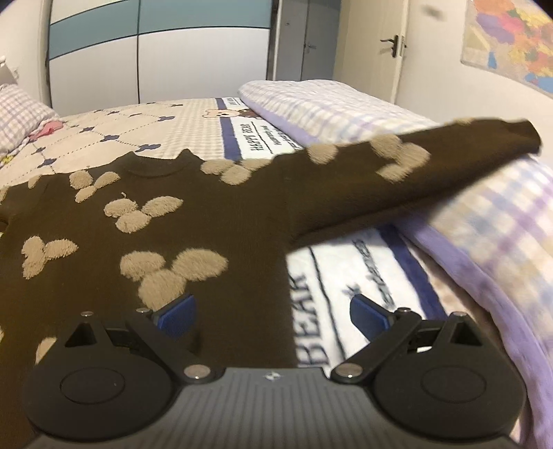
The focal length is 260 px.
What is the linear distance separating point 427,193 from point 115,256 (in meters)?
0.32

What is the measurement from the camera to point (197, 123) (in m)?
0.68

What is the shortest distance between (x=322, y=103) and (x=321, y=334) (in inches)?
20.97

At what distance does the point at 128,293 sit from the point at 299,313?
143mm

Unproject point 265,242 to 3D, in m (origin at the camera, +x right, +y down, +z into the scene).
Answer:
(-0.006, 0.007, 0.234)

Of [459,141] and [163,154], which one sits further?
[163,154]

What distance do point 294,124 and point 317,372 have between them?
0.60 meters

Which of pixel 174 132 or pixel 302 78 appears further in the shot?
pixel 302 78

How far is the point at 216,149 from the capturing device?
1.640 ft

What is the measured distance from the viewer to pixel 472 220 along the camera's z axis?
20.3 cm

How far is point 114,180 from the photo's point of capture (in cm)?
32.4

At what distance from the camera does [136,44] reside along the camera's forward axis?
114.0 cm

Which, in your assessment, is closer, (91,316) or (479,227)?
(91,316)

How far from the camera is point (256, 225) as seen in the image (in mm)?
254

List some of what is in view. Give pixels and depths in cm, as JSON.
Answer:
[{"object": "lilac checked quilt", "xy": [490, 214], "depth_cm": 18.7}, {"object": "white blanket", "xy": [331, 276], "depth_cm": 22.9}, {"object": "sweater", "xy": [193, 221], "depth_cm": 26.7}]

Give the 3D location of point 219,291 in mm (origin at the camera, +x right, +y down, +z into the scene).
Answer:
(-42, 45, 199)

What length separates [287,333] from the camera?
6.55 inches

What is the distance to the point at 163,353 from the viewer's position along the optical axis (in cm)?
6.2
